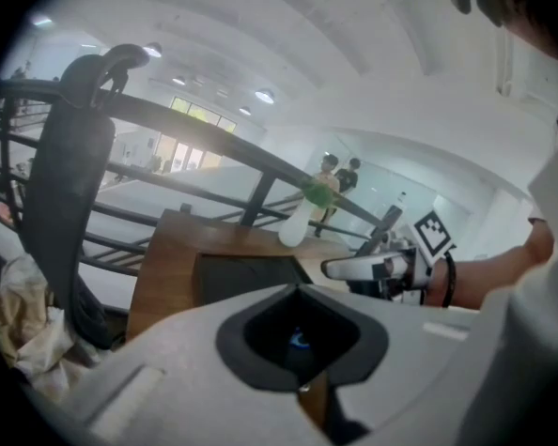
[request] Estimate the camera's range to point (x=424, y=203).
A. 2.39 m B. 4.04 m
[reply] A.
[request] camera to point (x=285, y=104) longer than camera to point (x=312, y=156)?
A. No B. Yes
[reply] B.
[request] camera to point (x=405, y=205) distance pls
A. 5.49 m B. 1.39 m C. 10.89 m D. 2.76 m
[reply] D.
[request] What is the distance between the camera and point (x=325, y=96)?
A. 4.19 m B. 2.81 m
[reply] B.
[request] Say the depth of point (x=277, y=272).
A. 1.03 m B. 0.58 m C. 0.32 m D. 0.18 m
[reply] C.
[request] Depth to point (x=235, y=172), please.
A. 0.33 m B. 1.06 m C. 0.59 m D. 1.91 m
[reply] D.
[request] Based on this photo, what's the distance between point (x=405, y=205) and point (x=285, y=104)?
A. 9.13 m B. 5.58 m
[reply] B.
